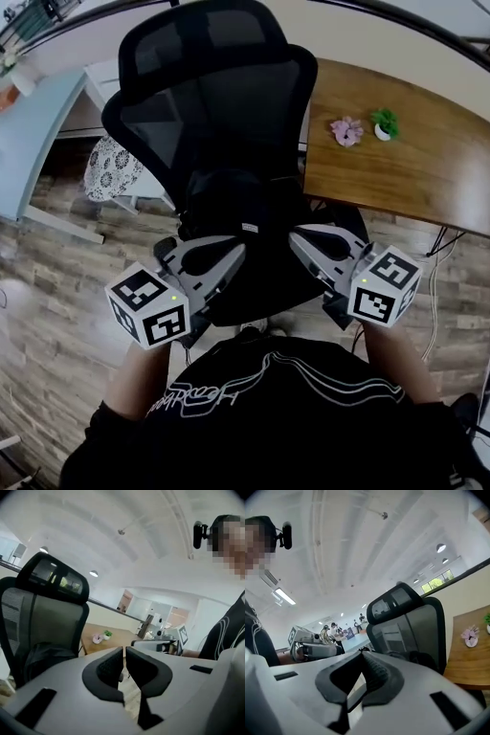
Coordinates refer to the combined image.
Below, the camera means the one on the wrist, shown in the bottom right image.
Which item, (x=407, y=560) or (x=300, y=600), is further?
(x=407, y=560)

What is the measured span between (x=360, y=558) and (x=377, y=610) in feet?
10.472

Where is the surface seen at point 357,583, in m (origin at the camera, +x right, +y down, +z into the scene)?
(-0.600, -1.778, 4.290)

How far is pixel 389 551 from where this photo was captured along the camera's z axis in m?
2.779

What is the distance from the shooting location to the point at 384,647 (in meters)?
0.503

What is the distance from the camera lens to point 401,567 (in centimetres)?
407.7

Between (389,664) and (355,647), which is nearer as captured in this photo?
(389,664)

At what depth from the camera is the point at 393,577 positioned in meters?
4.840

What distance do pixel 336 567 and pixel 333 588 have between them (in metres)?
1.377

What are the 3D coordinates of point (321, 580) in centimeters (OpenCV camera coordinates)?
(-200.2, -139.4, 269.4)

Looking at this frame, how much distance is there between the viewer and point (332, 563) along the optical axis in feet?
7.349

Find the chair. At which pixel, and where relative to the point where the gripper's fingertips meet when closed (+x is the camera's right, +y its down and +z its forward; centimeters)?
[411, 624], offset (27.4, 1.9, 28.9)

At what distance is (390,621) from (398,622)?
0.053 meters

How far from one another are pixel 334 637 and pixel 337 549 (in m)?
3.265

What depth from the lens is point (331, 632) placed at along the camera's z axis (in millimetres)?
2738

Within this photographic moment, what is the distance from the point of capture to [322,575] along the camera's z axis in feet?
8.045

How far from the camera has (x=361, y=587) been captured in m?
4.526

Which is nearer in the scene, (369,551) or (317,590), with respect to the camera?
(369,551)
